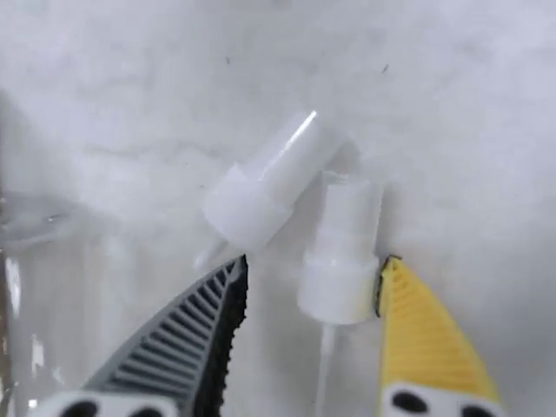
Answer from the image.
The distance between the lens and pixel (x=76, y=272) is 13.4 centimetres.
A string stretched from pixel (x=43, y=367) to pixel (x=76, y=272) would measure 4.6 centimetres.
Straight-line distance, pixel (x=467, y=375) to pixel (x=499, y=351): 5.9 centimetres.
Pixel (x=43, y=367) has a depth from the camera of 14.9 centimetres.
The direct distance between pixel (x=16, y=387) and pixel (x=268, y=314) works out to 10.7 centimetres.
